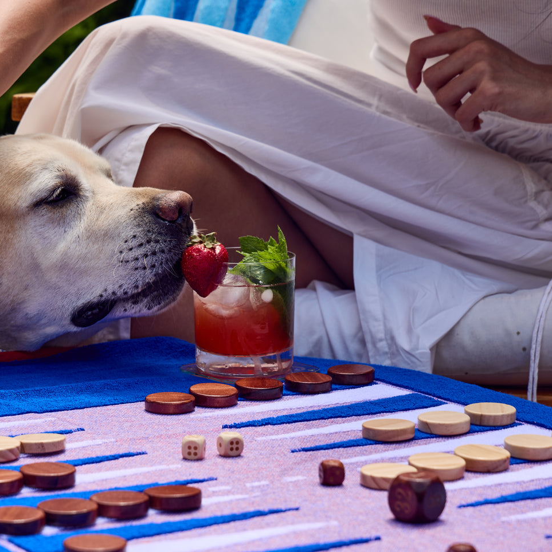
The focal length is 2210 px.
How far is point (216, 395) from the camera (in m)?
1.54
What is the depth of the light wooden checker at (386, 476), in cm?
137.4
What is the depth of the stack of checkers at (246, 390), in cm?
154.9
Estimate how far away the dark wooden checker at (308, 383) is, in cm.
156.4
